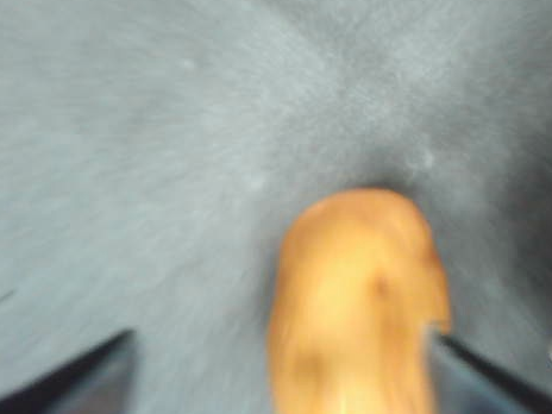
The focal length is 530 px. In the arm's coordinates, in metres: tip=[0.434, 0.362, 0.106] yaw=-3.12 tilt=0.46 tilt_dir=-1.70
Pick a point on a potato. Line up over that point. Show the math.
Potato: pixel (357, 330)
Going straight down, the gripper lands at: (281, 331)
Offset right in the image ≈ 0.021 m
Offset up in the image ≈ 0.002 m
Image right, in the arm's axes = (cos(yaw), sin(yaw)) = (cos(-3.12), sin(-3.12)) = (-1.000, -0.022)
Image up, in the arm's axes = (-sin(yaw), cos(yaw)) = (0.022, -1.000)
Move = offset right · image right + offset up · image up = 0.021 · (-1.000, -0.022) + 0.002 · (0.022, -1.000) = (-0.021, -0.002) m
Target = tip + move = (0.434, 0.362) + (-0.021, -0.002) = (0.413, 0.360) m
Length of the move = √((-0.021)² + (-0.002)²) = 0.021 m
Lined up already (within 0.02 m)? 0.021 ≥ 0.02, so no
